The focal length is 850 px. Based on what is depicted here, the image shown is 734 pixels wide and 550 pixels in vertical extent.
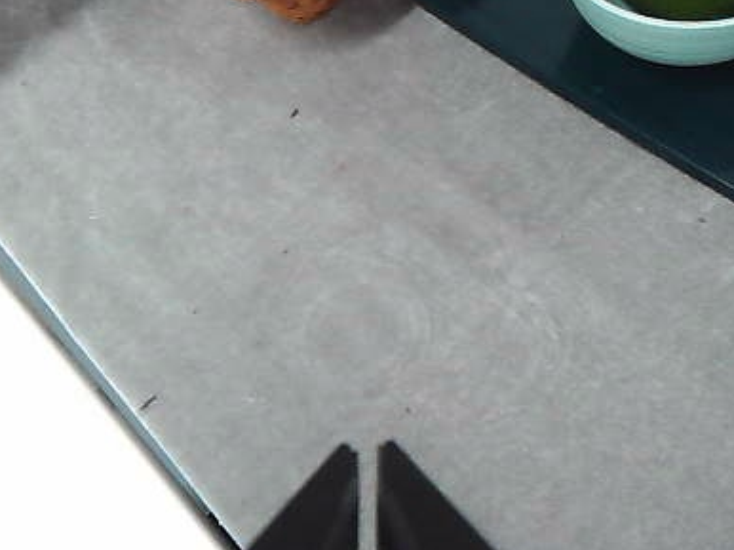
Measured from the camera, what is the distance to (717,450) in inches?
12.47

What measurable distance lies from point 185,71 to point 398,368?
21.1 cm

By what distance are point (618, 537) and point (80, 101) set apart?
0.349m

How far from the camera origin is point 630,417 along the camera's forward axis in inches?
12.95

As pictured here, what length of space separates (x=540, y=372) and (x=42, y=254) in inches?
10.01

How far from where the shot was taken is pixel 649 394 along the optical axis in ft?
1.085

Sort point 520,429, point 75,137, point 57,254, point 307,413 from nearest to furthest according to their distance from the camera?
1. point 520,429
2. point 307,413
3. point 57,254
4. point 75,137

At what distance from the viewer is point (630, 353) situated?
0.339 metres

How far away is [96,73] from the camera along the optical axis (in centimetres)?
47.6

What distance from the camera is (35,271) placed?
1.408 ft

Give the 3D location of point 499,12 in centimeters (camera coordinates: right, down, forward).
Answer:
(6.5, -12.9, 42.0)

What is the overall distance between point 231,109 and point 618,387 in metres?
0.237

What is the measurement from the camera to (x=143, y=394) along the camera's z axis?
385 millimetres

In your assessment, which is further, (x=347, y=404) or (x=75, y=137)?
(x=75, y=137)

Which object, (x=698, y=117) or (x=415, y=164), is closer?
(x=698, y=117)

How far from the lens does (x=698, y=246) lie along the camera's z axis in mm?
350

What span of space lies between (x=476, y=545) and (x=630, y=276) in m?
0.279

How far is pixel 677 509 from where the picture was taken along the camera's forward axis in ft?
1.024

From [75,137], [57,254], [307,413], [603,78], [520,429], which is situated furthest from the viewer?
[75,137]

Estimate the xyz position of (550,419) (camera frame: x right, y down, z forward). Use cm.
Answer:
(7.2, 5.7, 33.6)

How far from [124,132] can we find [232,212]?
8.7 centimetres

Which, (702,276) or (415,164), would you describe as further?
(415,164)

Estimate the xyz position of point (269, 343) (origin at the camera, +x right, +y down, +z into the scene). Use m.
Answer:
(-0.043, 0.030, 0.379)
